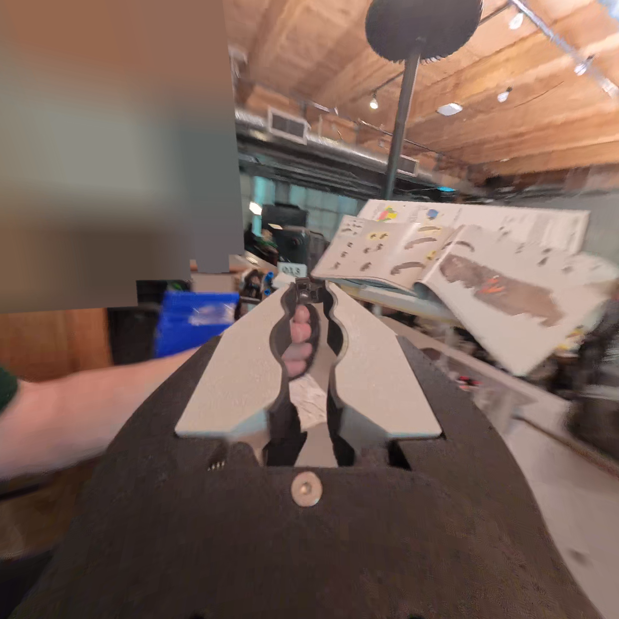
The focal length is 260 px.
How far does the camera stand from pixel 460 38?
981mm

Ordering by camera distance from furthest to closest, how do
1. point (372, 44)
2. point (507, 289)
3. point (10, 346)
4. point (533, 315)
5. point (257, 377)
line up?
1. point (372, 44)
2. point (10, 346)
3. point (507, 289)
4. point (533, 315)
5. point (257, 377)

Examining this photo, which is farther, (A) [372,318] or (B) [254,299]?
(B) [254,299]

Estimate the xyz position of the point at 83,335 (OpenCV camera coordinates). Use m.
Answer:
(-0.476, 0.055, 0.546)

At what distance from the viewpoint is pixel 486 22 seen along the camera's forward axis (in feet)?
9.058

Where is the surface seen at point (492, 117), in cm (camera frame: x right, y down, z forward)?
(306.9, -322.0, 435.6)

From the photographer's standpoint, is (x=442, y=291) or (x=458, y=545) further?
(x=442, y=291)

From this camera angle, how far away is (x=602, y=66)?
3038 mm

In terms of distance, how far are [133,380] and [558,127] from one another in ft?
22.711

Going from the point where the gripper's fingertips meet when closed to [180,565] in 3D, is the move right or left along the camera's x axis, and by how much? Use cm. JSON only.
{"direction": "left", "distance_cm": 2.1}

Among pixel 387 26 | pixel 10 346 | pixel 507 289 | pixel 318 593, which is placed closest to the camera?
pixel 318 593

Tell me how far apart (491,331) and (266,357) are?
42.8 cm

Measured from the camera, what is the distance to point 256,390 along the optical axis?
73 millimetres

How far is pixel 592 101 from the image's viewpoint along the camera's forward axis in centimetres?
333.8

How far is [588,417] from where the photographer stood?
1.350 feet

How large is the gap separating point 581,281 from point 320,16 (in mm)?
4073

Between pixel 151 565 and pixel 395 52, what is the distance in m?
1.586

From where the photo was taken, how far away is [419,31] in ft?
3.168

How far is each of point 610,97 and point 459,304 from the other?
17.177 ft

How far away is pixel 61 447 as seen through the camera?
11.52 inches

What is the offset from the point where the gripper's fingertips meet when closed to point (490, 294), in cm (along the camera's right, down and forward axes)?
(29.8, -1.0, 27.7)

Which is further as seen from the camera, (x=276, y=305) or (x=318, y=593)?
(x=276, y=305)

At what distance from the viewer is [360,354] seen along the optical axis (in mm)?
86

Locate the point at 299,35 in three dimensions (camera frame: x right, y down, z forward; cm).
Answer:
(-11.8, -338.9, 321.0)

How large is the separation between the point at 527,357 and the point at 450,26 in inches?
49.01

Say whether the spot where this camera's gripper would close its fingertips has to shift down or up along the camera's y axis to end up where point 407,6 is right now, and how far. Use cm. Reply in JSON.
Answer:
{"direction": "up", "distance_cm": 102.5}

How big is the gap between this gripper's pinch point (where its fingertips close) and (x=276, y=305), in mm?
47
